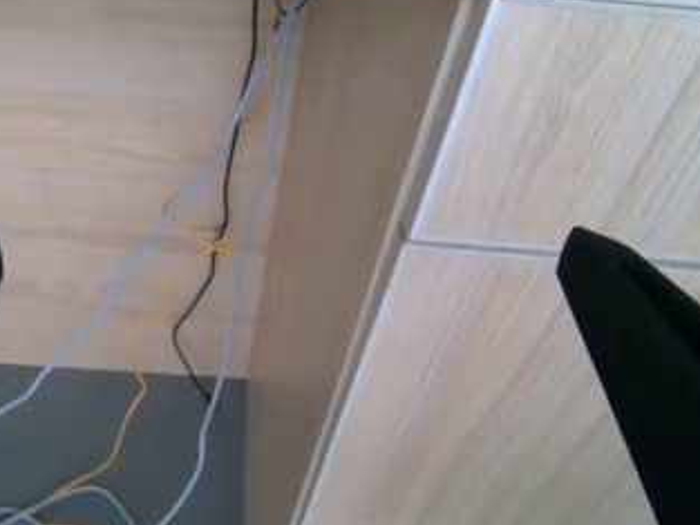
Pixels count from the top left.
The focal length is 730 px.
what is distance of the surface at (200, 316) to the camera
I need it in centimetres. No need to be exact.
117 cm.
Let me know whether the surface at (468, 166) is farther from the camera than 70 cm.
No.
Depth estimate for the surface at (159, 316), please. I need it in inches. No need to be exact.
46 in.
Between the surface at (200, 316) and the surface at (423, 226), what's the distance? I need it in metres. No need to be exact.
0.89 m.
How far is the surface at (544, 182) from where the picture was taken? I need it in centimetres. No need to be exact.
32 cm.
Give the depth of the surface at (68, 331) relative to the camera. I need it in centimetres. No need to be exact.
119 cm.
